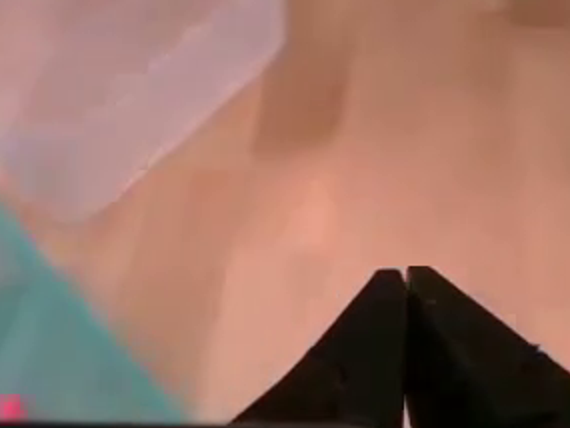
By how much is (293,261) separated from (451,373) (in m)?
0.237

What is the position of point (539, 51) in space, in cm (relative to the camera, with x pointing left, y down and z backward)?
(-14.7, -9.4, -36.0)

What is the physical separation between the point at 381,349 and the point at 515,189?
0.854ft

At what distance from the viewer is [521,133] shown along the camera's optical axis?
1.081 feet

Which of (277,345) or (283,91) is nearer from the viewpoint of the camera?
(277,345)

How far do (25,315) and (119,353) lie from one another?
0.171 ft

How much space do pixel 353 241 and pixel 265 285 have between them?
0.046 meters

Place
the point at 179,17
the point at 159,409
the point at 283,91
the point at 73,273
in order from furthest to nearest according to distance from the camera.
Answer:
the point at 179,17
the point at 283,91
the point at 73,273
the point at 159,409

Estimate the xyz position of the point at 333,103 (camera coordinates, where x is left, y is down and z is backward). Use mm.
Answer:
(-27, -62, -361)

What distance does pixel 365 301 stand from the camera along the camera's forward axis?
8.9 centimetres

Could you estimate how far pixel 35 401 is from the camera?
289 millimetres

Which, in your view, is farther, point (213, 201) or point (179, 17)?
point (179, 17)

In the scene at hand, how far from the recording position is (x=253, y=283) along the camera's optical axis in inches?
11.99

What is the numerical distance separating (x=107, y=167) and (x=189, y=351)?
102 mm

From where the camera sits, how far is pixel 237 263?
312mm

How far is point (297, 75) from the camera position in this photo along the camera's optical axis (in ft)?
1.237

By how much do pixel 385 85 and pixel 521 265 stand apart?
132 mm

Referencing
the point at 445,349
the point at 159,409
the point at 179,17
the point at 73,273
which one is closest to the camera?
the point at 445,349

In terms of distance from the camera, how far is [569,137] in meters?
0.323

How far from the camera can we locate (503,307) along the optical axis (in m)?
0.279

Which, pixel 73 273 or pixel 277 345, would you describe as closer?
pixel 277 345

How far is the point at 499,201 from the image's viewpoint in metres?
0.309

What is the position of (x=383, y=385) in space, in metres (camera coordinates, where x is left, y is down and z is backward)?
(-0.010, 0.017, -0.065)
